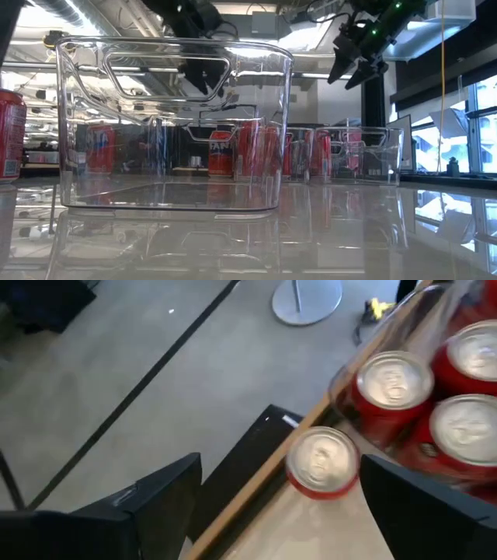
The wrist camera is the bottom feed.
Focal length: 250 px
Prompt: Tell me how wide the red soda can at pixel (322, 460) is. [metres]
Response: approximately 0.06 m

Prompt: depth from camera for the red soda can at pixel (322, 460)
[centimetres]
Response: approximately 21 cm

